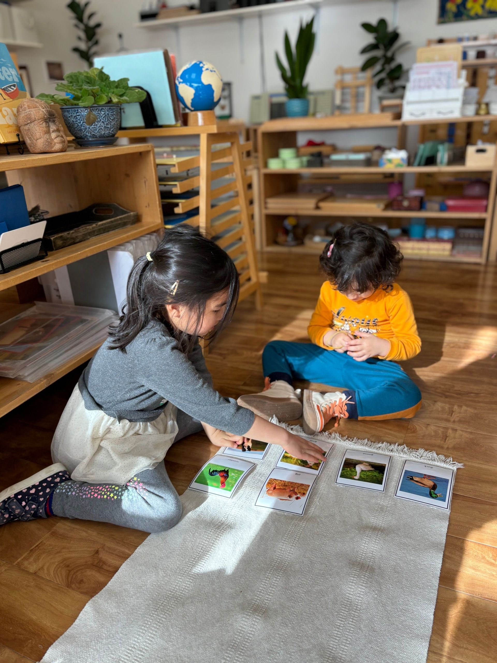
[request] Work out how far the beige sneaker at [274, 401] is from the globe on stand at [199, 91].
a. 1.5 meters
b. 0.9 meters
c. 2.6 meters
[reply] b
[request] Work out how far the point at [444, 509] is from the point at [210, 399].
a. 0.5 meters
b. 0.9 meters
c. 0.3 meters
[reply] a
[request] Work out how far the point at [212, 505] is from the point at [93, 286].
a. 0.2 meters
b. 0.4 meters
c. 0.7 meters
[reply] c
